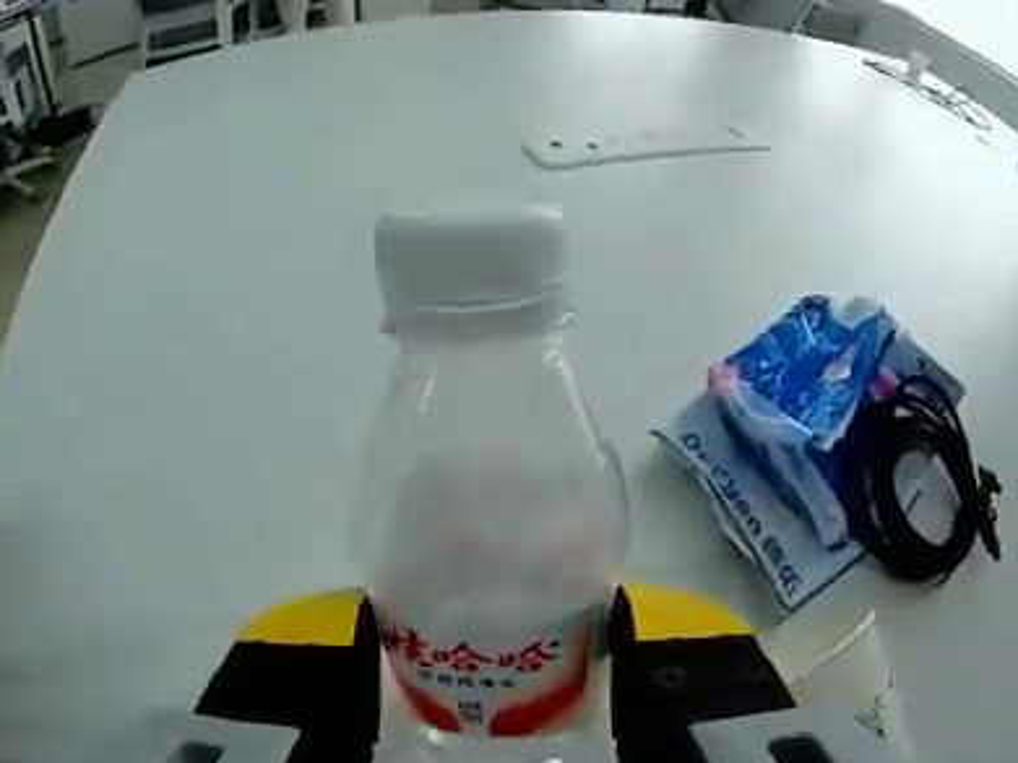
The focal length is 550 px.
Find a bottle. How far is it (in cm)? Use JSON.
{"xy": [493, 516], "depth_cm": 8.5}
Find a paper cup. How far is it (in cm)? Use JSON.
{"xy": [852, 680], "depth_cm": 12.1}
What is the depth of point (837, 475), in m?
0.218
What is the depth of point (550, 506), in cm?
8.7
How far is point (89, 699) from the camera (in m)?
0.146
